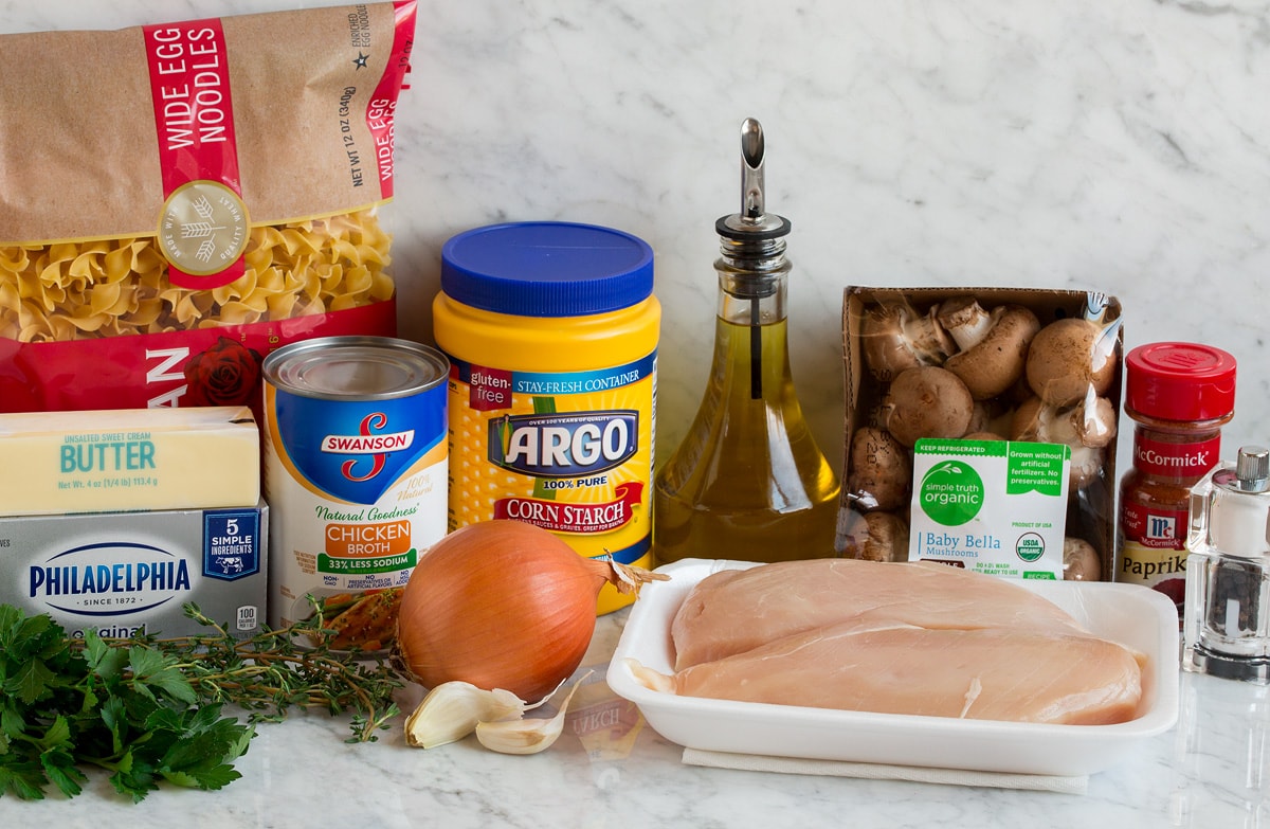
Q1. Is the white rectangular dish at (910,733) more than 100 cm from where the picture was taken?
A1. No

Q2. How much distance separates the camera from the thyme sprig at (282,672)? Reply in plain English.
A2. It's 85.1 cm away.

Q3. What's the camera depth reading for pixel (95,331)? Reply in plain English.
A3. It's roughly 90.9 cm from the lens.

Q4. Identify the one closer to the camera: pixel (425,167) or pixel (836,630). Reply in plain English.
A4. Pixel (836,630) is the nearer one.

Q5. What's the length of the vector from the white rectangular dish at (910,733) to the thyme sprig at (282,672)? Reply in plain English.
A5. roughly 24.4 cm

Q6. What's the 3D distance pixel (29,247) to pixel (425,167)? Reply in plain English.
A6. The distance is about 18.4 cm.

